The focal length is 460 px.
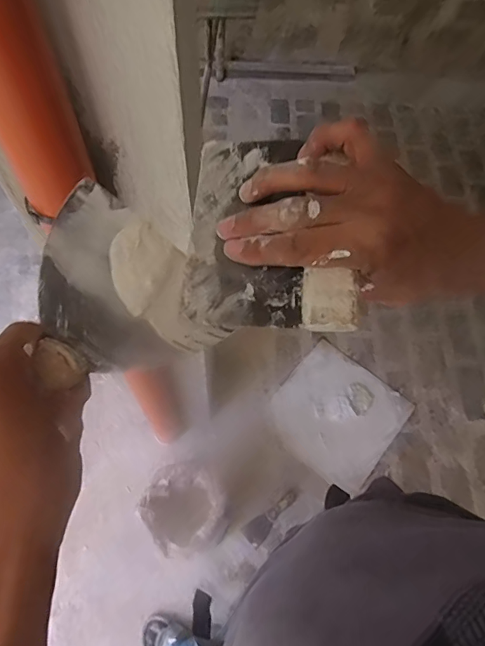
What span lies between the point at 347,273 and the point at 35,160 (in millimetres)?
358

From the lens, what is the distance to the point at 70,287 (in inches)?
11.28

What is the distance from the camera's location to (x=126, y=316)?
288mm

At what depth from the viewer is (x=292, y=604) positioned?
0.345 meters

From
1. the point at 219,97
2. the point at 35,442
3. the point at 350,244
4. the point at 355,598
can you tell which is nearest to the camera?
the point at 35,442

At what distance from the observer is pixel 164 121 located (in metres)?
0.512

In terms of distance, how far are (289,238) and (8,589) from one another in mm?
227

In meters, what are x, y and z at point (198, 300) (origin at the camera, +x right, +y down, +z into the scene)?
(-0.028, -0.014, 0.293)

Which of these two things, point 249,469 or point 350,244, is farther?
point 249,469

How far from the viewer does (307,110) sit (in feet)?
7.120

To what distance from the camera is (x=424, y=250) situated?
0.275m

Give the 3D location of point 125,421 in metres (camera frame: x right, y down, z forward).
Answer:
(-0.373, 0.313, 1.454)

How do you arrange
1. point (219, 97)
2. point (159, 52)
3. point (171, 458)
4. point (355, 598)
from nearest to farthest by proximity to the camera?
1. point (355, 598)
2. point (159, 52)
3. point (171, 458)
4. point (219, 97)

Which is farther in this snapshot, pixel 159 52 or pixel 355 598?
pixel 159 52

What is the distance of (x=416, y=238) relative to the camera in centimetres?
26.8

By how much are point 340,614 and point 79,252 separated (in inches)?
11.52

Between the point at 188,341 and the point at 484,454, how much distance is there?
157.7 cm

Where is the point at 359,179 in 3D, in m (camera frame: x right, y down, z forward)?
(0.072, -0.089, 0.282)

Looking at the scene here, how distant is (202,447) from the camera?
141.8cm

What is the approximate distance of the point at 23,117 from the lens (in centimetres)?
43.1

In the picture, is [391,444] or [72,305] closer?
[72,305]

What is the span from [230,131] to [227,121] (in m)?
0.060

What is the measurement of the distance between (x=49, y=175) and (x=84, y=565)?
3.824 ft
